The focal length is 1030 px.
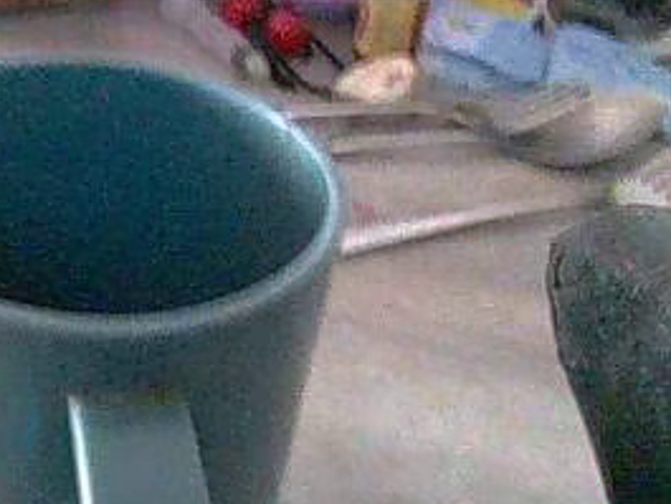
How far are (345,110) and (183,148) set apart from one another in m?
0.203

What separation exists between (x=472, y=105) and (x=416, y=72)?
26mm

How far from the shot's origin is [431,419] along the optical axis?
0.269 meters

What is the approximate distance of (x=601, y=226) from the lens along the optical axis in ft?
0.322

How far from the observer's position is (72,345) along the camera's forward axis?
12.9cm

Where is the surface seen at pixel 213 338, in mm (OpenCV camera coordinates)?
(-16, 11, 138)

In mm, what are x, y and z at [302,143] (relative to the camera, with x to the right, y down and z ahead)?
(-6, -20, 184)

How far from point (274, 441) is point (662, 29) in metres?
0.395

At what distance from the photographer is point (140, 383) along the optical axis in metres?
0.135

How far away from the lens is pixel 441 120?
41.0cm

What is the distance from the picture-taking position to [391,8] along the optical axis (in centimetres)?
42.2

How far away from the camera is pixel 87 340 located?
0.129 meters

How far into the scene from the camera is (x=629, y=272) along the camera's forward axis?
8.9 centimetres

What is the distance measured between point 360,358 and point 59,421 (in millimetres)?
154

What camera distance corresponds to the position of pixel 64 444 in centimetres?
13.7

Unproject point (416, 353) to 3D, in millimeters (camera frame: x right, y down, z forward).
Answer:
(21, 27, 290)
